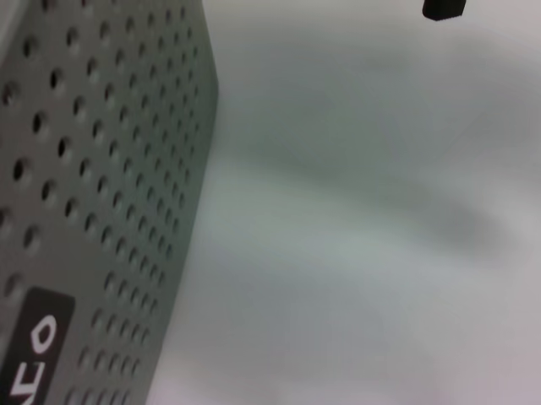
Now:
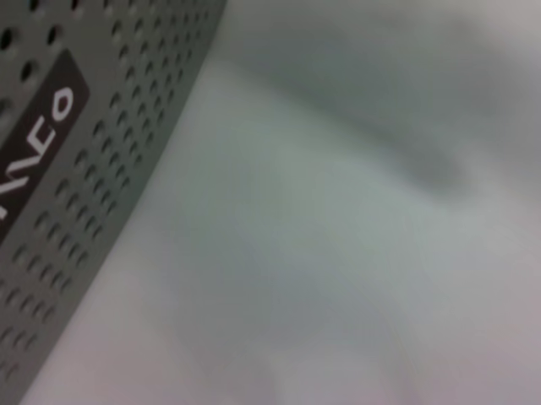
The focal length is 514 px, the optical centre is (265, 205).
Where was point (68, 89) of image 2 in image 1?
[47, 317]
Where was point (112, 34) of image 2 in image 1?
[86, 230]
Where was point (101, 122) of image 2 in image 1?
[99, 309]
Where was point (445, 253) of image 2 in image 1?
[510, 322]
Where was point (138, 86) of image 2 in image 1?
[133, 247]
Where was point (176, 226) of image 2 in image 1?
[211, 351]
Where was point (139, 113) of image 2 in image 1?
[143, 266]
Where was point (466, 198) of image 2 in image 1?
[520, 252]
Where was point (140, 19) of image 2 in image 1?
[117, 193]
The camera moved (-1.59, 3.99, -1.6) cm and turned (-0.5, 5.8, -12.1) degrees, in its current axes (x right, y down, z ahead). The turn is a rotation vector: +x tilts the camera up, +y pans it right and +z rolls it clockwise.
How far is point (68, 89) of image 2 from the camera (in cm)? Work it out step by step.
Same point in image 1: (47, 317)
Lens distortion: small
Without the rotation = (47, 317) rotated by (0.5, -5.8, 12.1) degrees = (-36, 262)
Shift in y = 262 - 89 = 173 px
Pixels from centre = 262 - 205 = 57 px
Depth = (focal length × move down - pixels from centre × move ahead) / shift = (514 × 3.99 - 57 × (-1.6)) / 173 = (2050.86 - (-91.2)) / 173 = 2142.06 / 173 = 12.4 cm
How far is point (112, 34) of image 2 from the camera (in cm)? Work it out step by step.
Same point in image 1: (86, 230)
Lens distortion: small
Without the rotation = (86, 230) rotated by (0.5, -5.8, 12.1) degrees = (25, 181)
Shift in y = 181 - 34 = 147 px
Pixels from centre = 181 - 205 = -24 px
Depth = (focal length × move down - pixels from centre × move ahead) / shift = (514 × 3.99 - (-24) × (-1.6)) / 147 = (2050.86 - 38.4) / 147 = 2012.46 / 147 = 13.7 cm
